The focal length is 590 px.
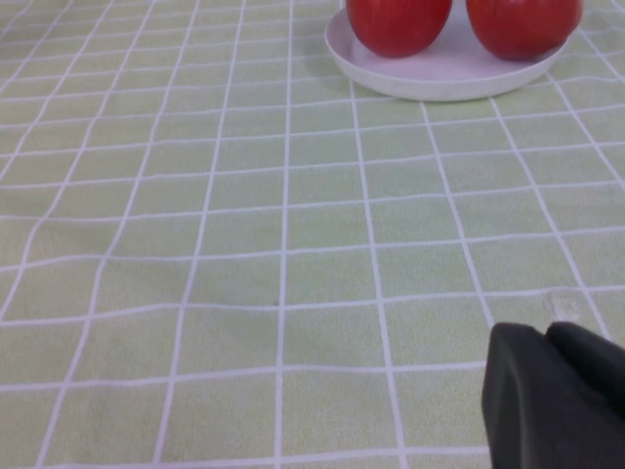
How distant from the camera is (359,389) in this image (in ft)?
0.892

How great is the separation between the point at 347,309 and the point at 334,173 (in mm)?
125

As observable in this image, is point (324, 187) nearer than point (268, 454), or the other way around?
point (268, 454)

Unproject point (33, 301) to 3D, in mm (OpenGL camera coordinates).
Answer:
(-158, -34, -341)

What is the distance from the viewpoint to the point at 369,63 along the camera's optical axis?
50.9cm

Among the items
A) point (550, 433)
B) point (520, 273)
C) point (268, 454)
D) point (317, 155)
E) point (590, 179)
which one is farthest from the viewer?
point (317, 155)

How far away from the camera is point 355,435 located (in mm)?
255

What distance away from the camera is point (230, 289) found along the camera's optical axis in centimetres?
33.0

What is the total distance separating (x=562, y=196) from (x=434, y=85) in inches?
5.34

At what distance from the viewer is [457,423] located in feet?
0.832

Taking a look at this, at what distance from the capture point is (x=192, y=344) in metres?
0.303

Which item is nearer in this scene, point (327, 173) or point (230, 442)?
point (230, 442)

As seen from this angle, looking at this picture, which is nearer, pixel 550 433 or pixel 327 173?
pixel 550 433

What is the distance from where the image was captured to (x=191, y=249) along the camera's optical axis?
1.183 feet

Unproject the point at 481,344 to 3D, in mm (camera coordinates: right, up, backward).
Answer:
(82, -49, -282)

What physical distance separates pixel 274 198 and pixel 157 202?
0.267 feet

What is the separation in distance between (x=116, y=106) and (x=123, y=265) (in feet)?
0.706

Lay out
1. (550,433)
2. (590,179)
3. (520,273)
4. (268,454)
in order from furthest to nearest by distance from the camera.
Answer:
(590,179) → (520,273) → (268,454) → (550,433)

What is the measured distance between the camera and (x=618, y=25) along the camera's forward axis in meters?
0.513

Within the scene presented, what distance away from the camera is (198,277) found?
340 mm

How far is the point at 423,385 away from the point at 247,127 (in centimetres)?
26.8

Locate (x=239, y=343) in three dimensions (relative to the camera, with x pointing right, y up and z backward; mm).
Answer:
(-35, -52, -300)

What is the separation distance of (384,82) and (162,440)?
31.4 cm
